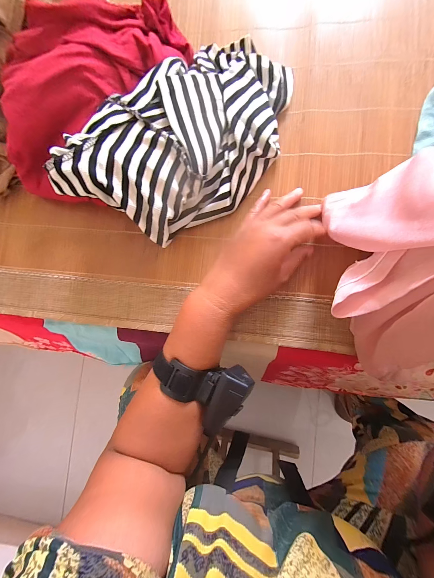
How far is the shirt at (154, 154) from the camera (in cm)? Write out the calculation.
Opposite edges: (64, 195), (249, 36)
Physical size ~ 26.7 cm
Size in pixels = sqrt((249 - 64)**2 + (195 - 36)**2) = 244 px
Focal length ~ 230 px
Depth = focal length * physical size / size in pixels = 230 * 26.7 / 244 = 25.2 cm
